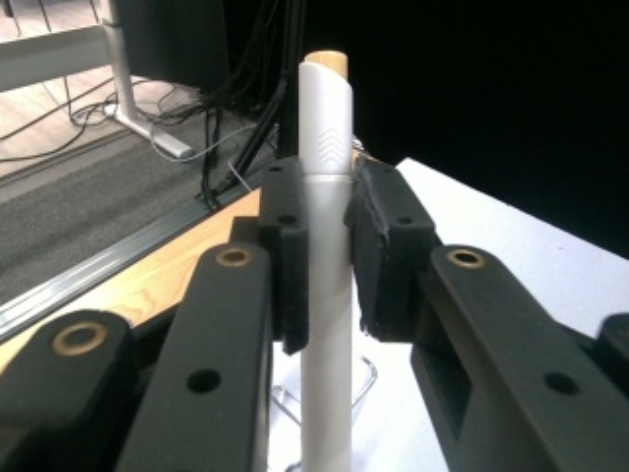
What's the distance from my viewpoint to the point at (113, 124)?
a: 97.3 cm
b: 172.1 cm
c: 304.4 cm
d: 538.3 cm
Answer: b
What's the distance from my viewpoint to the point at (618, 299)?
a: 69.3 cm
b: 21.1 cm
c: 125.6 cm
d: 38.2 cm
Answer: d
What's the distance from my viewpoint to the point at (219, 111)?
a: 42.0 cm
b: 182.9 cm
c: 381.5 cm
d: 87.7 cm
Answer: b
What's the distance from my viewpoint to the point at (87, 132)?
a: 165.6 cm
b: 85.2 cm
Answer: a
